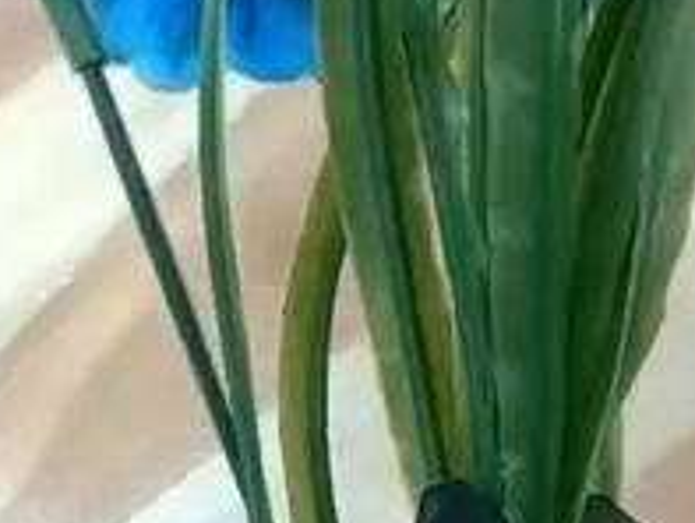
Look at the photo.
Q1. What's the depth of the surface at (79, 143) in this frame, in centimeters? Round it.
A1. 20

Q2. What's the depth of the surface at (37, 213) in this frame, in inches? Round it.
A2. 8

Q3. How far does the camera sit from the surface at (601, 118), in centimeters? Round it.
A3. 10

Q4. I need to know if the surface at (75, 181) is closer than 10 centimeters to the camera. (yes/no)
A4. no

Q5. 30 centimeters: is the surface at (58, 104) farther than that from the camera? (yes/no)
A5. no

